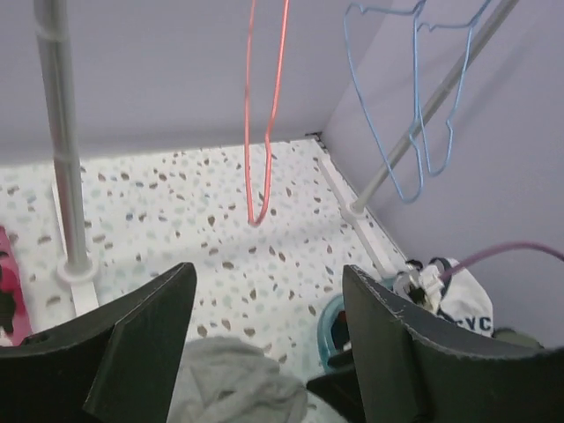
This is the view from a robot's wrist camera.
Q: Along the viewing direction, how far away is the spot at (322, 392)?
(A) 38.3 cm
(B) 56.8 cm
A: A
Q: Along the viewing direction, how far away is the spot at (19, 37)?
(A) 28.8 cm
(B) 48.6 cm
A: B
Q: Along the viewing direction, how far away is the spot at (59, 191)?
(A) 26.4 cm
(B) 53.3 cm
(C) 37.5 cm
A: C
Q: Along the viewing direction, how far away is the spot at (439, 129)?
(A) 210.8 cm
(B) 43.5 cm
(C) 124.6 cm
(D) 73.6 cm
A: D
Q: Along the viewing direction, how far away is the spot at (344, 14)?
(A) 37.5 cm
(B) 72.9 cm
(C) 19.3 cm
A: B
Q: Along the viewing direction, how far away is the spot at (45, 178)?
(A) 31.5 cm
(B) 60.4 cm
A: B
